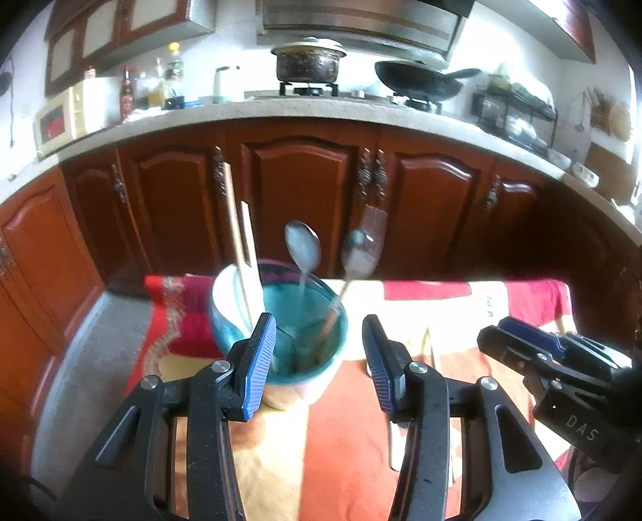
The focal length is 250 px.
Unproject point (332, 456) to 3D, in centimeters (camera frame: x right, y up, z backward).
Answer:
(1.7, -21.0, -20.7)

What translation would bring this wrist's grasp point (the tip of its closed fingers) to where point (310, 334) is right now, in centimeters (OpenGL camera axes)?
(-0.6, -3.4, -9.9)

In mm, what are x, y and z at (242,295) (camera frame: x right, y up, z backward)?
(-67, -30, -217)

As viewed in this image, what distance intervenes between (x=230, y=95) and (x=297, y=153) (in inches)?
13.15

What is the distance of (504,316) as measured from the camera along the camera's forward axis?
333 mm

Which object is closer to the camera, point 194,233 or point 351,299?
point 351,299

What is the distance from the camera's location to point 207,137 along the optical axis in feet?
1.831

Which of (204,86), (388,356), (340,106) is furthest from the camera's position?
(204,86)

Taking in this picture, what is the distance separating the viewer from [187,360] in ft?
0.949

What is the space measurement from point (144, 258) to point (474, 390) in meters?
1.043

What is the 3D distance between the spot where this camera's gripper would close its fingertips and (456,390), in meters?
0.081

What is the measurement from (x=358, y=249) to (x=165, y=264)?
0.877 meters

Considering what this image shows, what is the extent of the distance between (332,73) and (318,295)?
2.437 ft

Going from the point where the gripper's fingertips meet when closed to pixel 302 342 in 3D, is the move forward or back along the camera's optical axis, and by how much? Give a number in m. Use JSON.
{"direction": "forward", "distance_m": 0.098}

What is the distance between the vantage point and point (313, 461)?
202mm

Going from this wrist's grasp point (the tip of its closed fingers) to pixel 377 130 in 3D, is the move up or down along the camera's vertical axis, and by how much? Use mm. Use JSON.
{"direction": "up", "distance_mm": 373}

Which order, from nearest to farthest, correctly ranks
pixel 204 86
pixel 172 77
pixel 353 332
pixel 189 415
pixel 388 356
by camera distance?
pixel 189 415
pixel 388 356
pixel 353 332
pixel 172 77
pixel 204 86

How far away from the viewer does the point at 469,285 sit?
355 millimetres

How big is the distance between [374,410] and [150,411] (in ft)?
0.880

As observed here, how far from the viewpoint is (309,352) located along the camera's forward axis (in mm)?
223

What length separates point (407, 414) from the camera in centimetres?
6.4

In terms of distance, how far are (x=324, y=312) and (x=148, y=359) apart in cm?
27.1

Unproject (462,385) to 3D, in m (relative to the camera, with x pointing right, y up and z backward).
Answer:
(0.050, -0.043, -0.068)

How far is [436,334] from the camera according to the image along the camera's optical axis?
13.02 inches

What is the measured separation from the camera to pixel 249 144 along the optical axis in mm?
581

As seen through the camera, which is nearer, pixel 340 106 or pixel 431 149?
pixel 340 106

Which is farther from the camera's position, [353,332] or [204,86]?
[204,86]
